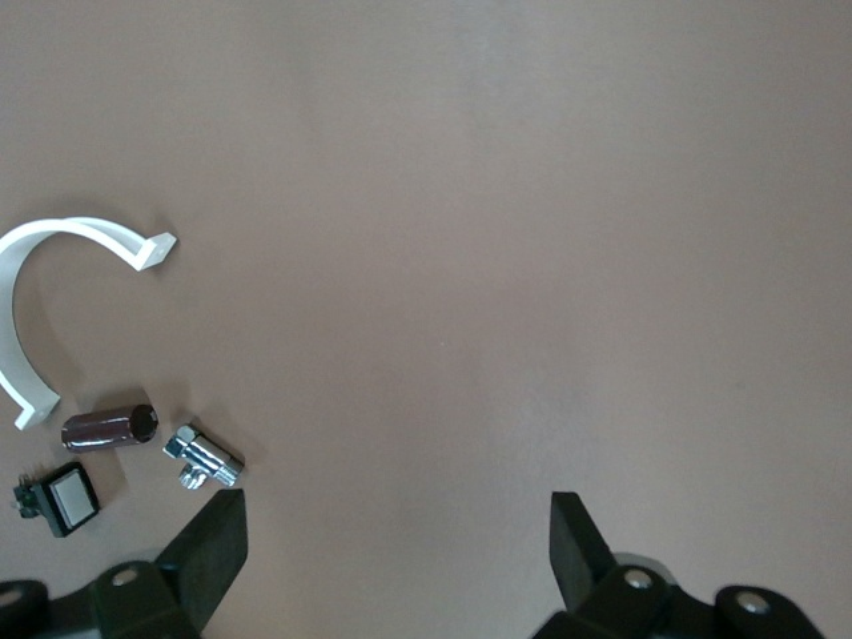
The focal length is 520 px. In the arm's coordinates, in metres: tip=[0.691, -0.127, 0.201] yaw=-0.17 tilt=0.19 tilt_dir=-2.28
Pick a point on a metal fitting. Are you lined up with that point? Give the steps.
Metal fitting: pixel (205, 458)
Going straight down, the gripper lands at: (443, 342)
Gap right in the picture: about -0.181 m
Gap up in the picture: about -0.090 m
Picture right, in the arm's axes = (cos(yaw), sin(yaw)) = (cos(-0.17), sin(-0.17)) = (0.986, -0.169)
Picture up, in the arm's axes = (-sin(yaw), cos(yaw)) = (0.169, 0.986)
Move = gap right * picture right + gap up * picture up = -0.181 * (0.986, -0.169) + (-0.090) * (0.169, 0.986) = (-0.194, -0.058) m
New position = tip + move = (0.691, -0.127) + (-0.194, -0.058) = (0.497, -0.185) m
Distance to move = sqrt((-0.194)^2 + (-0.058)^2) = 0.202 m
Lined up (within 0.02 m)? 0.202 >= 0.02, so no
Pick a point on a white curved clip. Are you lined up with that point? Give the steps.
White curved clip: pixel (143, 253)
Going straight down, the gripper lands at: (443, 342)
Gap right in the picture: about -0.201 m
Gap up in the picture: about 0.066 m
Picture right, in the arm's axes = (cos(yaw), sin(yaw)) = (cos(-0.17), sin(-0.17)) = (0.986, -0.169)
Picture up, in the arm's axes = (-sin(yaw), cos(yaw)) = (0.169, 0.986)
Move = gap right * picture right + gap up * picture up = -0.201 * (0.986, -0.169) + 0.066 * (0.169, 0.986) = (-0.187, 0.099) m
New position = tip + move = (0.691, -0.127) + (-0.187, 0.099) = (0.504, -0.028) m
Distance to move = sqrt((-0.187)^2 + 0.099^2) = 0.212 m
Lined up (within 0.02 m)? 0.212 >= 0.02, so no
